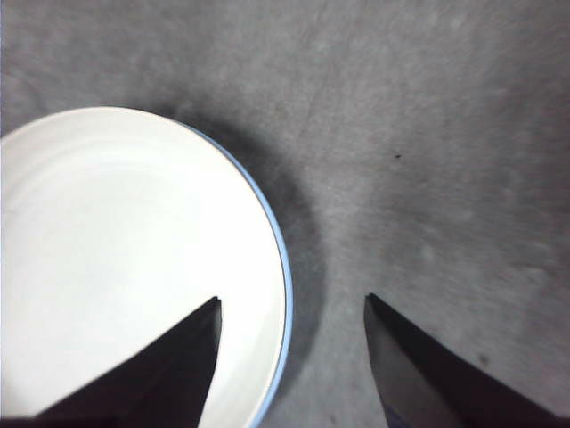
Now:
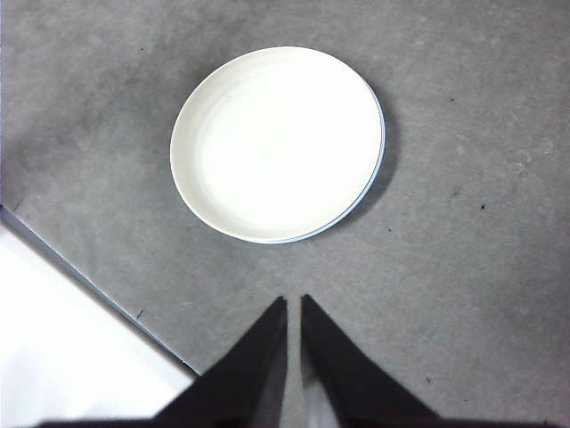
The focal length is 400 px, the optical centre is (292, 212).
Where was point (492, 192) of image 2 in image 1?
[500, 337]
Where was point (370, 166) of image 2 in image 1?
[276, 325]
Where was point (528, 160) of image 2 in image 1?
[554, 263]
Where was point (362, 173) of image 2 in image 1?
[266, 338]
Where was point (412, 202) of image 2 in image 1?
[365, 371]
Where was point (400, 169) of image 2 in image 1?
[332, 306]
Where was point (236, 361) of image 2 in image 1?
on the gripper
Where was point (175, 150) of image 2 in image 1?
out of view
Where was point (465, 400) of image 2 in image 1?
out of view
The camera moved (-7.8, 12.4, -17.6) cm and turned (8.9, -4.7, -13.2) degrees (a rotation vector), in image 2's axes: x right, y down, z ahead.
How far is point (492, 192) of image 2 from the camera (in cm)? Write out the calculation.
In image 1: (500, 337)
Lens distortion: small
Without the rotation = (500, 337) rotated by (-8.9, 4.7, 13.2) degrees = (515, 472)
Disparity in y = 472 − 192 = 280 px
Pixels from centre = 472 − 212 = 260 px
Depth = (focal length × move down − pixels from centre × move ahead) / disparity = (400 × 12.4 − 260 × (-17.6)) / 280 = (4960 − (-4576)) / 280 = 9536 / 280 = 34.1 cm
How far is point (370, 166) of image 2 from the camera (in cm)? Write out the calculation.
In image 1: (276, 325)
Lens distortion: small
Without the rotation = (276, 325) rotated by (-8.9, 4.7, 13.2) degrees = (274, 391)
Disparity in y = 391 − 166 = 225 px
Pixels from centre = 391 − 212 = 179 px
Depth = (focal length × move down − pixels from centre × move ahead) / disparity = (400 × 12.4 − 179 × (-17.6)) / 225 = (4960 − (-3150.4)) / 225 = 8110.4 / 225 = 36.0 cm
